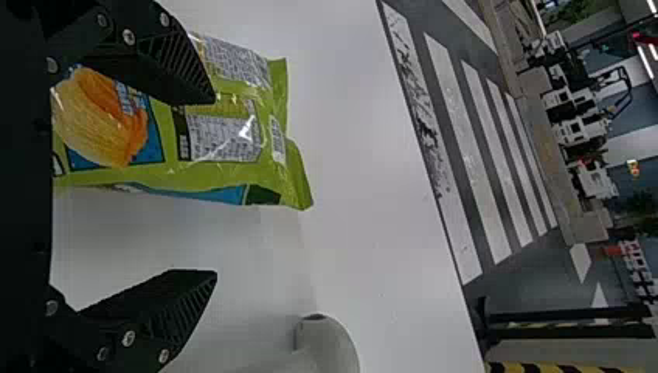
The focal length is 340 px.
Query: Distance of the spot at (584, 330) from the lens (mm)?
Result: It's about 1715 mm away.
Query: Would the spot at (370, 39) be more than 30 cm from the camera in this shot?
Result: Yep.
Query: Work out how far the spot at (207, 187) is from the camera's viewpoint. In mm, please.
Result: The depth is 246 mm.
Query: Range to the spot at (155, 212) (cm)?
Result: I'd estimate 25.1 cm.
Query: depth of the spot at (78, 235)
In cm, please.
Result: That's 21.2 cm.
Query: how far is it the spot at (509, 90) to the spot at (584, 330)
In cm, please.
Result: It comes to 493.1 cm.
